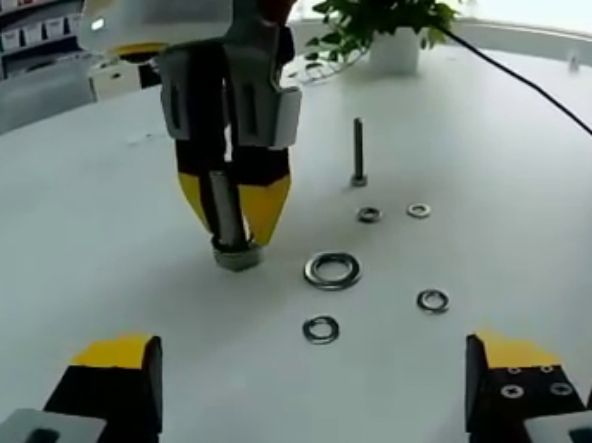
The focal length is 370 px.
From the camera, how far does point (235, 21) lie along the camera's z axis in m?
0.146

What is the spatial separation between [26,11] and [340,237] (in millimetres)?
6114

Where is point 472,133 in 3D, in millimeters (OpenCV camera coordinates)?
(246, -118, 458)

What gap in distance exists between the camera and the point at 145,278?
0.781 feet

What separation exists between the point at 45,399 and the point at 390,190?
31.2 cm

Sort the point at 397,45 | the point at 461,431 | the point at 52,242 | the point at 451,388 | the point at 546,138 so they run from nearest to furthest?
the point at 461,431 → the point at 451,388 → the point at 52,242 → the point at 546,138 → the point at 397,45

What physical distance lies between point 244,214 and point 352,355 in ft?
0.338

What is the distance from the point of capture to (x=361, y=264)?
23.8 centimetres

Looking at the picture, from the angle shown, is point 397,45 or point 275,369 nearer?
point 275,369

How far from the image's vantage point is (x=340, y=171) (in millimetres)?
374

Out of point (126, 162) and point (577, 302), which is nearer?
point (577, 302)

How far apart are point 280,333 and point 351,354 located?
0.040 metres

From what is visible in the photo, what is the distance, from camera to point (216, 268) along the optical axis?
245mm

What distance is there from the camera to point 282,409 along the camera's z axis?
15.1 cm

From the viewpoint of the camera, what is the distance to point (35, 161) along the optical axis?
0.507 m

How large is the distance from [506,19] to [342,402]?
8.704ft

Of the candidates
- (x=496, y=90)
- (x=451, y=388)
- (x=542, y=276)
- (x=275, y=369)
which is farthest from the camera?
(x=496, y=90)

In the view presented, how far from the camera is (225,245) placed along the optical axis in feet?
0.793

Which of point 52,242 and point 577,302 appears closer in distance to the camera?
point 577,302

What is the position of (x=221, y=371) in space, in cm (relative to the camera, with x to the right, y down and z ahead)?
(-3.7, 7.6, 17.1)

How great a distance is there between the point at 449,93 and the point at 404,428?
2.305ft

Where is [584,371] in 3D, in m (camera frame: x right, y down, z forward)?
(0.148, 0.084, 0.135)

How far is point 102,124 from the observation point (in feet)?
2.197
